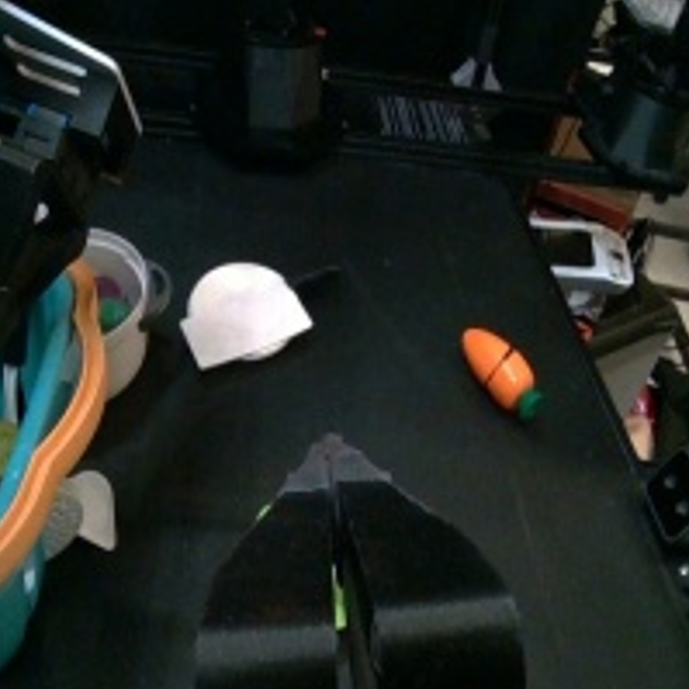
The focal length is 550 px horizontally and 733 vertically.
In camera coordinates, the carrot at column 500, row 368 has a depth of 44.1 cm.
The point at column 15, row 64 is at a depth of 22.4 cm.
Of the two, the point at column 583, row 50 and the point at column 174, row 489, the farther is the point at column 583, row 50.
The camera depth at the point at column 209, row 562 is 33.2 cm.
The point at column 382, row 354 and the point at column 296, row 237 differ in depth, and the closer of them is the point at column 382, row 354.
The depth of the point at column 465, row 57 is 79.3 cm.
